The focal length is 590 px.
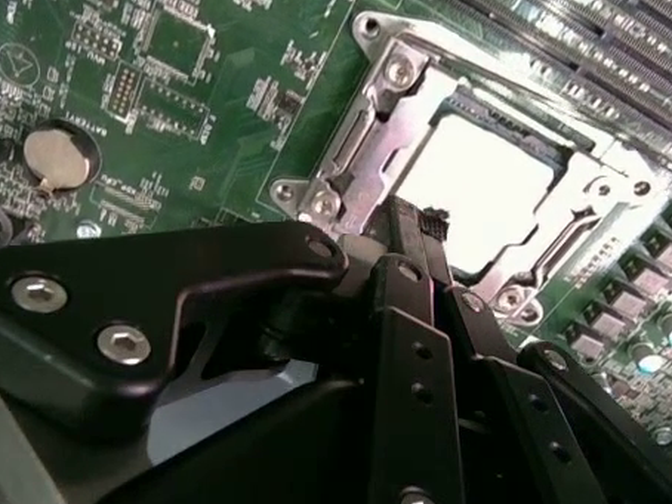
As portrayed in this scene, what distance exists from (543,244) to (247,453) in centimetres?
13.6

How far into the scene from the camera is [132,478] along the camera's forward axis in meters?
0.065

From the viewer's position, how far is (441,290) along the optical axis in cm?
13.0

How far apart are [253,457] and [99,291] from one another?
1.17 inches

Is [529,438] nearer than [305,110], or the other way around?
[529,438]

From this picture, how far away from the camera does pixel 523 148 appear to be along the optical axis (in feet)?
0.542

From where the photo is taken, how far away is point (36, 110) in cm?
18.1

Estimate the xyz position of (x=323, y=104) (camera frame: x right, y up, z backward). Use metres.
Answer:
(-0.003, 0.043, -0.171)

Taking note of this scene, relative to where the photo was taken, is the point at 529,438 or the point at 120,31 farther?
the point at 120,31

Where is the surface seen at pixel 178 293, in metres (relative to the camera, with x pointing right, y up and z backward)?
(-0.022, -0.006, -0.084)

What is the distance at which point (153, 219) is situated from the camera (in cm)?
19.7

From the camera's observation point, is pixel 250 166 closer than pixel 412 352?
No

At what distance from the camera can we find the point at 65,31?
16.8 centimetres

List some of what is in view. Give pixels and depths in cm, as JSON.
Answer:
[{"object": "cover", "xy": [379, 136], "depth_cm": 16.7}]

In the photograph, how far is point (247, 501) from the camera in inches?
2.55

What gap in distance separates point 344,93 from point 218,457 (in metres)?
0.123

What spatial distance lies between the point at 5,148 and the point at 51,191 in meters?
0.019

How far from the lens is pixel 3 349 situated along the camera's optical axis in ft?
0.224
